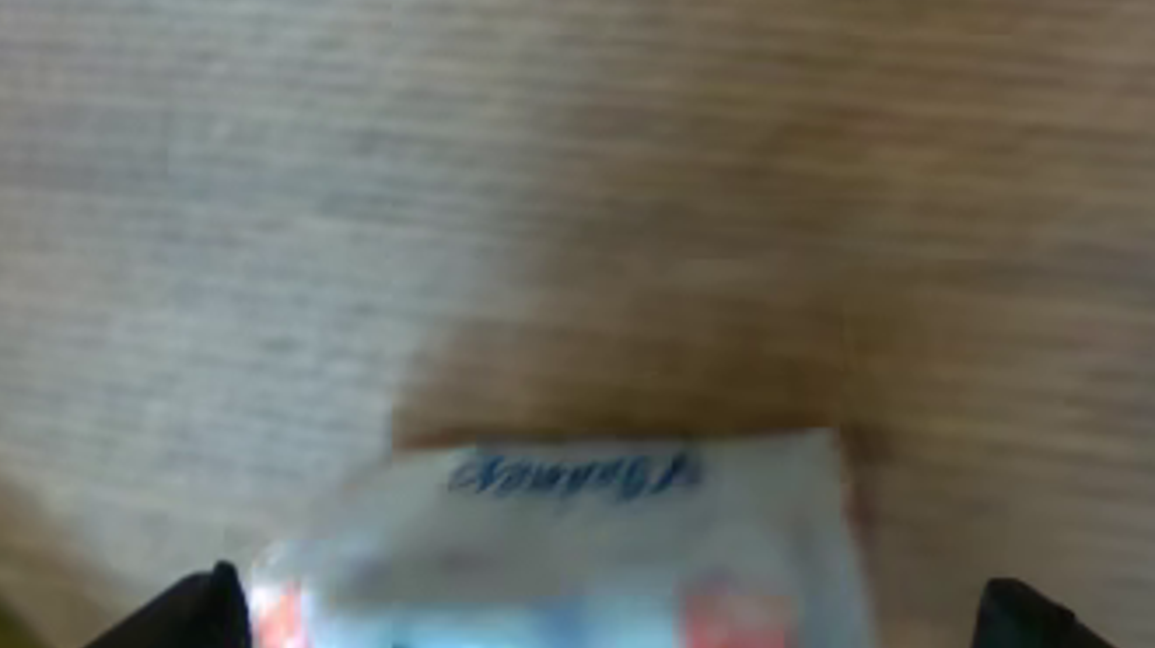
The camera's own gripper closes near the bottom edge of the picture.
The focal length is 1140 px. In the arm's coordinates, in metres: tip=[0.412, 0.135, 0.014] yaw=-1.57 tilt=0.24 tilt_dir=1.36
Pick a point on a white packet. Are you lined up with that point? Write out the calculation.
White packet: pixel (565, 618)
Where the gripper would land: (603, 629)
Gap right in the image ≈ -0.003 m
Gap up in the image ≈ 0.001 m
Image right, in the arm's axes = (cos(yaw), sin(yaw)) = (cos(-1.57), sin(-1.57)) = (0.001, -1.000)
Image up, in the arm's axes = (-sin(yaw), cos(yaw)) = (1.000, 0.001)
Move = gap right · image right + gap up · image up = -0.003 · (0.001, -1.000) + 0.001 · (1.000, 0.001) = (0.001, 0.003) m
Target = tip + move = (0.412, 0.135) + (0.001, 0.003) = (0.413, 0.138) m
Distance to move = √(0.001² + 0.003²) = 0.003 m
Lined up (within 0.02 m)? 0.003 < 0.02, so yes
